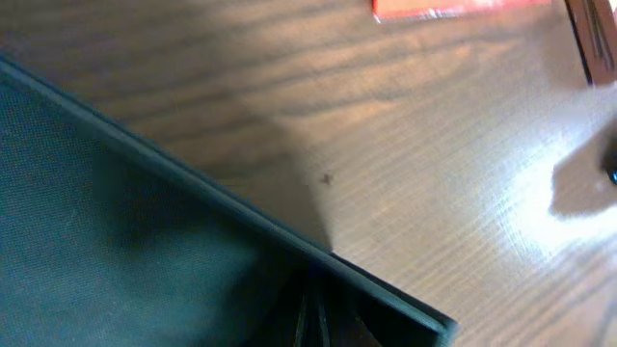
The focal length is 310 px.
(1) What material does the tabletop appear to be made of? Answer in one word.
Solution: Wood
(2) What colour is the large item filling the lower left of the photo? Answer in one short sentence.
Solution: It is dark teal.
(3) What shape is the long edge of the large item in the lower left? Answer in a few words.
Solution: A nearly straight diagonal line
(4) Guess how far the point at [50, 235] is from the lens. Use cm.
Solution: The depth is 11.7 cm.
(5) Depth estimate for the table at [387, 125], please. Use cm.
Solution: I'd say 16.2 cm.
